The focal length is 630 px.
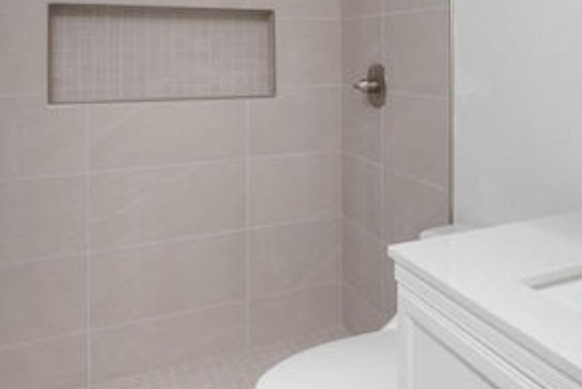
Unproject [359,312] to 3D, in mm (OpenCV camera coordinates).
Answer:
(299, 484, 2685)

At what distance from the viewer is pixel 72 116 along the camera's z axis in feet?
7.95

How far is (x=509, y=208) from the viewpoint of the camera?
1.72m

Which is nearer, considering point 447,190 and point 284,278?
point 447,190

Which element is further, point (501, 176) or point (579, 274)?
point (501, 176)

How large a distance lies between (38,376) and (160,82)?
1137 mm

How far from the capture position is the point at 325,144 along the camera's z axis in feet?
8.94

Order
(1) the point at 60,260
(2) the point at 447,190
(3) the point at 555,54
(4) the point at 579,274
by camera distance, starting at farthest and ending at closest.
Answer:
1. (1) the point at 60,260
2. (2) the point at 447,190
3. (3) the point at 555,54
4. (4) the point at 579,274

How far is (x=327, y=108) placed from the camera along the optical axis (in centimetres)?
270

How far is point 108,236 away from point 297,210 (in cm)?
73

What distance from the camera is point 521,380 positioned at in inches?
33.8

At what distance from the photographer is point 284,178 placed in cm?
270

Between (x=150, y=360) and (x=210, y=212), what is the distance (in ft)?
1.98

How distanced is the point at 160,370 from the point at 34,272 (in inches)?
23.6

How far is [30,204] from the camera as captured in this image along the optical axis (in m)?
2.44

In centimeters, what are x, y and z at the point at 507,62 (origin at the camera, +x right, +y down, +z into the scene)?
(60, -37, 166)

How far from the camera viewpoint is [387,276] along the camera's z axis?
95.3 inches

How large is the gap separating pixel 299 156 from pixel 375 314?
718 millimetres

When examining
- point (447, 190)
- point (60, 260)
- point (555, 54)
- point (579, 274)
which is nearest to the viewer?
point (579, 274)

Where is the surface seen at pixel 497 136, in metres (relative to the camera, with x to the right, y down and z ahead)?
(0.59, -0.16, 1.73)

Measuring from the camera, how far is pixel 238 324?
2.75 m

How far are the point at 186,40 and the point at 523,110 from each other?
1.44 metres

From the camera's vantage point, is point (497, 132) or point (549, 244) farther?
point (497, 132)
